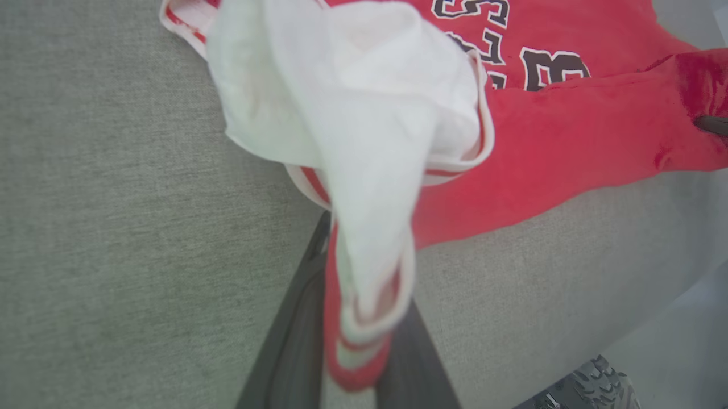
(1) is the camera less than 80 millimeters away from the point at [532, 261]
Solution: no
(2) is the camera less than 400 millimeters away from the point at [534, 280]
Solution: yes
(3) is the camera less than 60 millimeters away from the point at [241, 178]
Solution: no
